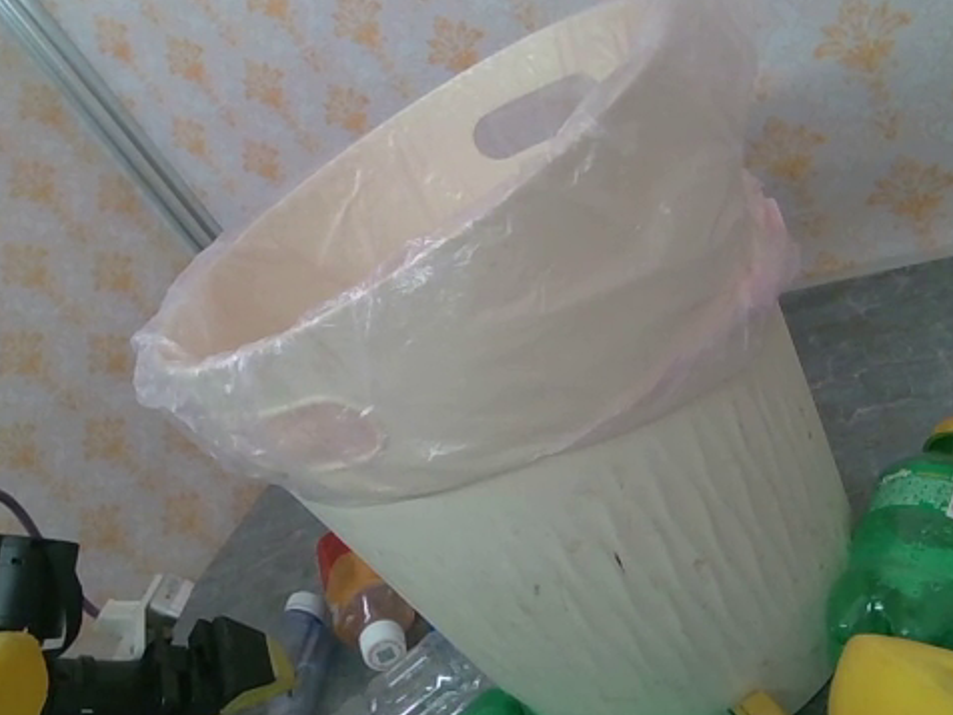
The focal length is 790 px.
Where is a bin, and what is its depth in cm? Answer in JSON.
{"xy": [499, 343], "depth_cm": 23.6}
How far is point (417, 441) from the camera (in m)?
0.257
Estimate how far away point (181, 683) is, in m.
0.484
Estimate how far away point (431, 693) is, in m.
0.472
